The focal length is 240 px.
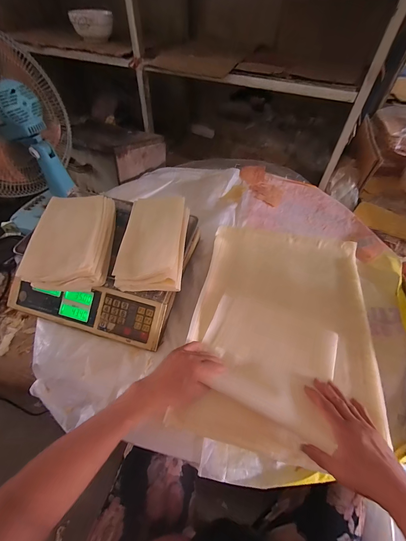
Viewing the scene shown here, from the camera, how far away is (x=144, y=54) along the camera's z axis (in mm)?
854

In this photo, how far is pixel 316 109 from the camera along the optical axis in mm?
1038

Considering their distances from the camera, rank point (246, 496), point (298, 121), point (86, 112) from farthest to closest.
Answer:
point (86, 112), point (298, 121), point (246, 496)

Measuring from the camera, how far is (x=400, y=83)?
1340 millimetres

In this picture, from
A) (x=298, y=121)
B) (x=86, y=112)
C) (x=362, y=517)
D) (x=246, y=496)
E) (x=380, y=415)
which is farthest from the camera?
(x=86, y=112)

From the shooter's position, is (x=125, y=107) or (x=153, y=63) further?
(x=125, y=107)

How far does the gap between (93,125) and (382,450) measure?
1283 millimetres

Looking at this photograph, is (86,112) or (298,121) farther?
(86,112)

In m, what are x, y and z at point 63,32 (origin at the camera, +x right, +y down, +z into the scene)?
(-0.776, -1.330, 1.353)

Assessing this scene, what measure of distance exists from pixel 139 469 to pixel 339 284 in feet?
1.817

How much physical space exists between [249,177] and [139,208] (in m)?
0.470

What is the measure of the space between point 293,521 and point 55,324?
0.576 m

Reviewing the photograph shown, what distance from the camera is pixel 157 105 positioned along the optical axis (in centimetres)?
133.3

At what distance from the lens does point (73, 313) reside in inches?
19.62

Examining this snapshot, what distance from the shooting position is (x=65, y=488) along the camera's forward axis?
288 millimetres

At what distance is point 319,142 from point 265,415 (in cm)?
109.8

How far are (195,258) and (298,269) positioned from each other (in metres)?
0.254

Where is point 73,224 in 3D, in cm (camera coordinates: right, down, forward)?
(-26.6, -9.5, 49.9)

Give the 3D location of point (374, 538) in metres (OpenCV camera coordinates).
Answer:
(0.364, 0.569, 0.516)

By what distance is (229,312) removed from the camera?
50.2 centimetres

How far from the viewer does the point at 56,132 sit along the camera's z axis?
0.787 meters

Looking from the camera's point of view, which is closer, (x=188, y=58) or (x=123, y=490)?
(x=123, y=490)

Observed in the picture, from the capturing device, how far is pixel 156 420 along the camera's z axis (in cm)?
40.5
